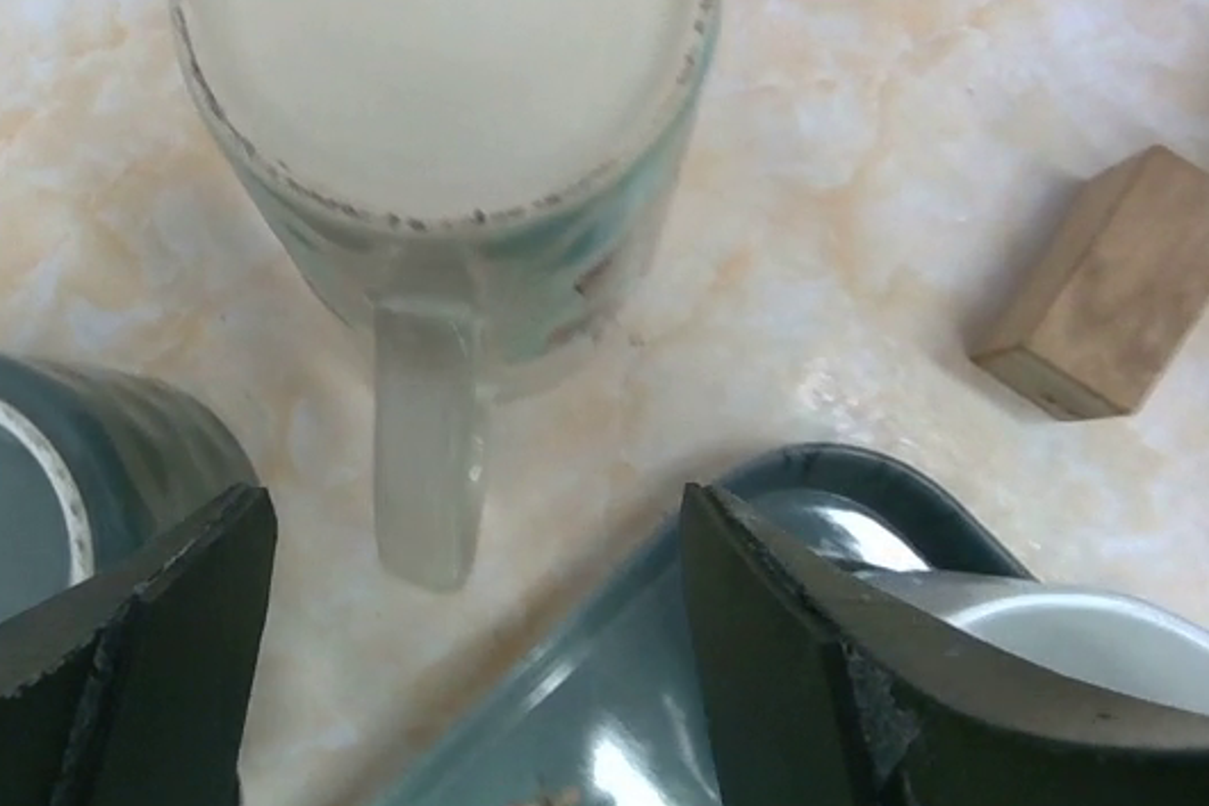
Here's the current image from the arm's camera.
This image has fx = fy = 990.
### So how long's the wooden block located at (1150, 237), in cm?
6.5 centimetres

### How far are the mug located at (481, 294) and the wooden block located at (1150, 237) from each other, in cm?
17.8 centimetres

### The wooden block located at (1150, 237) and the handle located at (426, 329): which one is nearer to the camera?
The handle

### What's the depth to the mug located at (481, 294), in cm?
15.1 centimetres

